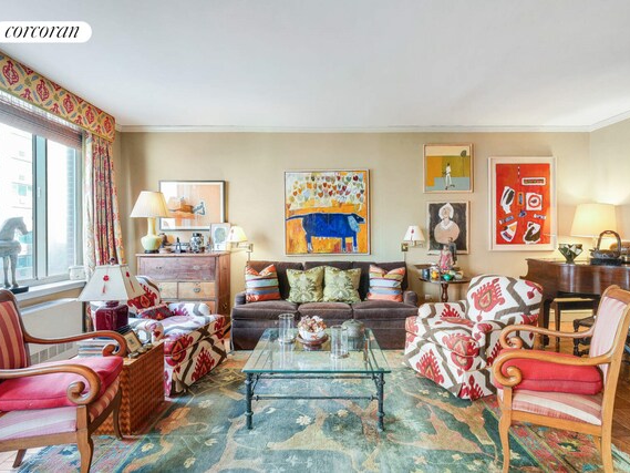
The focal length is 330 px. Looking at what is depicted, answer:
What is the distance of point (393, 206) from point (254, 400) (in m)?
3.14

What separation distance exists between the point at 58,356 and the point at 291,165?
3.39 metres

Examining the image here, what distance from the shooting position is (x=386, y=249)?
4.69m

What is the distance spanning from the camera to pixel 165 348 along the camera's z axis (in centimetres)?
268

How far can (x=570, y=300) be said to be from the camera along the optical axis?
14.0 feet

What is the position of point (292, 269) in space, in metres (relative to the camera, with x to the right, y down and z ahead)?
(-0.28, 0.43, 4.31)

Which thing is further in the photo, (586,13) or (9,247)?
(9,247)

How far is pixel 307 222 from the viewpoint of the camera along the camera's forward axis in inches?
184

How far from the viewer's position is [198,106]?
13.1ft

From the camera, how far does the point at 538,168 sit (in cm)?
462

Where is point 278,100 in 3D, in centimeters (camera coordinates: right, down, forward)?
(-41, -155, 376)

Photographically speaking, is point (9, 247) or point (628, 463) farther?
point (9, 247)

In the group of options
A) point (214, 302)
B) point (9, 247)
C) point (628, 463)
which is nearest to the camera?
point (628, 463)

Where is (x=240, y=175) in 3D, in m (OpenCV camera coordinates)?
(-1.05, -0.87, 4.75)

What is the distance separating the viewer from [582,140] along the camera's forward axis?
4.65 metres

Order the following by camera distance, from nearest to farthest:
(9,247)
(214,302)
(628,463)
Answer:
(628,463)
(9,247)
(214,302)

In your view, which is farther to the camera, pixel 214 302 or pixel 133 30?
pixel 214 302

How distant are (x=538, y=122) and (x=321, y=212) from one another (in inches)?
128

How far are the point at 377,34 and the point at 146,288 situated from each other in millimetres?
3135

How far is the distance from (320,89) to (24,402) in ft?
10.9

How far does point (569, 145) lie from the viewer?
4.65 m

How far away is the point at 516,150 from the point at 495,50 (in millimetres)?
2428

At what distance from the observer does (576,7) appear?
2.17 metres
